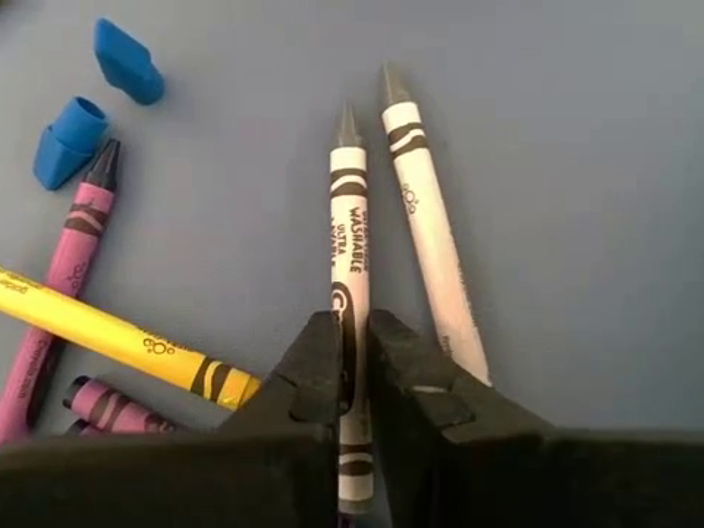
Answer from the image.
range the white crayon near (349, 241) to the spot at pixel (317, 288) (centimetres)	1.5
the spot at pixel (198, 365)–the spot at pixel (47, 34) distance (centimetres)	10.2
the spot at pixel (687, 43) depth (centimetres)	12.1
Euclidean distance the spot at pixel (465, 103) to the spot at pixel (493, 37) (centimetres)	1.8
